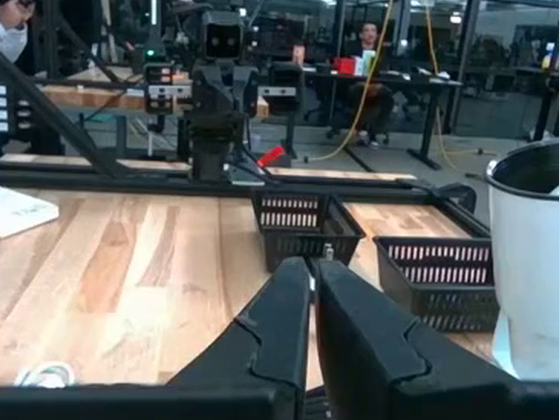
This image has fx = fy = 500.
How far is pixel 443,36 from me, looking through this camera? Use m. 4.4
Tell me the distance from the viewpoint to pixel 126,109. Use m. 1.7
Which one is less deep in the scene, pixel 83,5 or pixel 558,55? pixel 83,5
